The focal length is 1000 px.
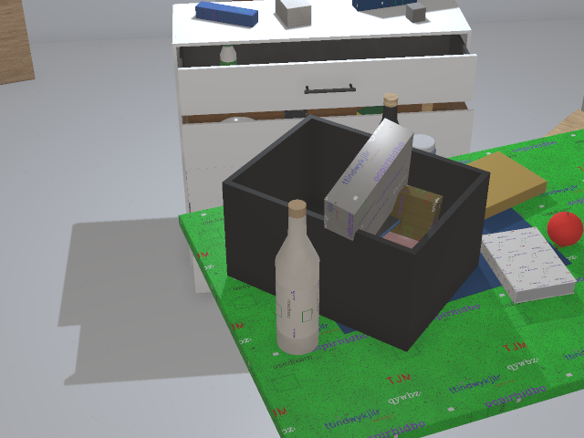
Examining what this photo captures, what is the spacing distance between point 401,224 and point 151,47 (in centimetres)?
308.9

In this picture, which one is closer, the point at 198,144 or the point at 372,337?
the point at 372,337

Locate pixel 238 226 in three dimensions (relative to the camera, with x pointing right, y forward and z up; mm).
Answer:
(-100, 1881, -15)

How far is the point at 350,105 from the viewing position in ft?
9.567

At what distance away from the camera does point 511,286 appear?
6.230 ft

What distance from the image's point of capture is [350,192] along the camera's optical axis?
1.681 m

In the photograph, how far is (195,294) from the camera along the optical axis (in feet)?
10.692

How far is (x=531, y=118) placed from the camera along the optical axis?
4170 mm

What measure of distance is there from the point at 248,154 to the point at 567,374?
141.9 cm

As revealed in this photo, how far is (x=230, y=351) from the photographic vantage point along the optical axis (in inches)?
119.60

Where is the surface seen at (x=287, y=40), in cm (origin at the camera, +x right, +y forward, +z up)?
(-1.2, 293.2, 52.2)

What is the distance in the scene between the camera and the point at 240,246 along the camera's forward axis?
1907 mm

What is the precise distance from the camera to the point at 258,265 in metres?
1.904

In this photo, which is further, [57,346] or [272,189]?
[57,346]

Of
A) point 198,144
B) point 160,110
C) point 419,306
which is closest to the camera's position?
point 419,306

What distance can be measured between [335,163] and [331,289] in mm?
339

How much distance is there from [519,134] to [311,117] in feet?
7.263
